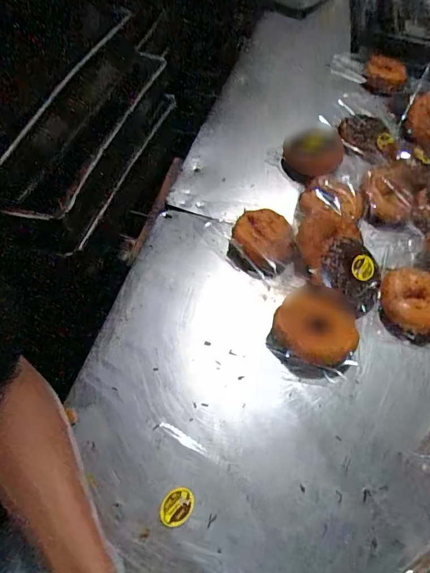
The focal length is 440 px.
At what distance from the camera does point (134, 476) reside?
0.481 metres

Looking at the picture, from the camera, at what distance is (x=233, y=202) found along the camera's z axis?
720mm

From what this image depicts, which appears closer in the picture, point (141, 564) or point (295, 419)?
point (141, 564)

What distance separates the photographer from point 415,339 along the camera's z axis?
1.962 feet

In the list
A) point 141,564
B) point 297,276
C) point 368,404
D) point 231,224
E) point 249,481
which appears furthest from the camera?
point 231,224

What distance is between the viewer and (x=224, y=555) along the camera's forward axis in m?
0.454

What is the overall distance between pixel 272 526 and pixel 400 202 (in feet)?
1.748

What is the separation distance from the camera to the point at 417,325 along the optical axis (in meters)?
0.600

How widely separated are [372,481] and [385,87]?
83.9 centimetres

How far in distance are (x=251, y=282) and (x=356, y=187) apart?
0.905 feet

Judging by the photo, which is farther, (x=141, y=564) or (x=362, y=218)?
(x=362, y=218)

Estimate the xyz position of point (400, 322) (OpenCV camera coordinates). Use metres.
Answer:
(0.252, 0.050, 0.598)

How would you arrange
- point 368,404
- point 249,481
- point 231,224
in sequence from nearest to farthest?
point 249,481, point 368,404, point 231,224

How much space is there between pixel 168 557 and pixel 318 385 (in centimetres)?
25.6

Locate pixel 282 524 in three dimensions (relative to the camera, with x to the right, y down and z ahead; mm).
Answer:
(73, 258, 476)

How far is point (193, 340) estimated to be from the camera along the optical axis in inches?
22.77

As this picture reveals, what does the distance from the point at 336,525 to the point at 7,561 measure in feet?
1.118

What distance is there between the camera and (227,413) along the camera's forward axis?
528 millimetres

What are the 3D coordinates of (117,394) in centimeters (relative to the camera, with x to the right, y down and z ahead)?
(-11.8, 13.1, 53.3)

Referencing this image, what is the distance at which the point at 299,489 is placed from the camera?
1.625 feet

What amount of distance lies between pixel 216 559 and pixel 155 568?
0.063m

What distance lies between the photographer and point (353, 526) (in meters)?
0.474

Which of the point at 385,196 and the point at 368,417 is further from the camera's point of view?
the point at 385,196
